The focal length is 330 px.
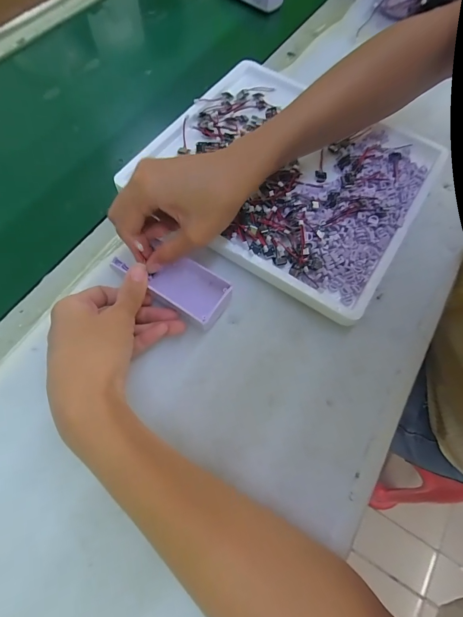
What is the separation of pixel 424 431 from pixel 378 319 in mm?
226

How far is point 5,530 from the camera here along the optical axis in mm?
221

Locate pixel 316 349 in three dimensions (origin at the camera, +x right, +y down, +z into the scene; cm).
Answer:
(7.3, 3.5, 28.2)

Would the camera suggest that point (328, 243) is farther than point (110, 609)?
Yes

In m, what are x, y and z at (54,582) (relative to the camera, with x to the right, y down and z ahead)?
(-0.114, 0.177, 0.211)

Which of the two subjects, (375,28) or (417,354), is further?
(375,28)

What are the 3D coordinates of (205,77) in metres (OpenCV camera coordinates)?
(-0.040, -0.354, 0.503)

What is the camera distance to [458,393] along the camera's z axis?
1.213ft

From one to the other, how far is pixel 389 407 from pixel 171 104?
0.50 meters

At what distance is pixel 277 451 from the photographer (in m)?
0.25

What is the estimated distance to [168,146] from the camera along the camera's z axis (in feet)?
1.17

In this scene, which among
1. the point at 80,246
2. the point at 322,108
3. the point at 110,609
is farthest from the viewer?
the point at 80,246

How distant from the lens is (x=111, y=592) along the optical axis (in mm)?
212

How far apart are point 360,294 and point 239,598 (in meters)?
0.23

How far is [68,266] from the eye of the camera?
32.0cm

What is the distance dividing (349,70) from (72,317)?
306 mm

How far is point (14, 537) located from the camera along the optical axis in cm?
21.9

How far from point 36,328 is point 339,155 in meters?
0.35

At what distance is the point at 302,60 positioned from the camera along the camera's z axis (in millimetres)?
452

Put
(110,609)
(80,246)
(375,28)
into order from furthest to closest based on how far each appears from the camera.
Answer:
(375,28) > (80,246) > (110,609)

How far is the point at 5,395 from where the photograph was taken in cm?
25.8

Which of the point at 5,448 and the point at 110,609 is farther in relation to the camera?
the point at 5,448

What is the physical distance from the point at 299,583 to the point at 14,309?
0.30 m
